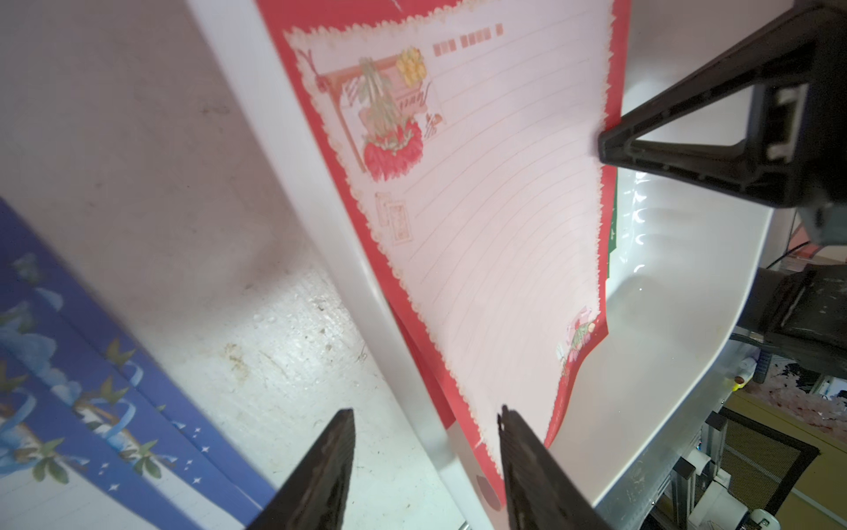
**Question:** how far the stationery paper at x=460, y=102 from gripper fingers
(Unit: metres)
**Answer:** Around 0.114 m to the stationery paper at x=460, y=102.

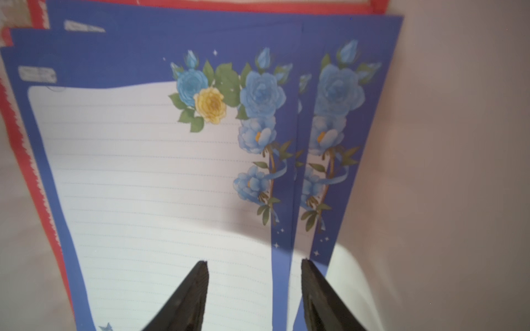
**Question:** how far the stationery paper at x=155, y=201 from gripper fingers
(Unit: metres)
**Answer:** Around 0.078 m to the stationery paper at x=155, y=201.

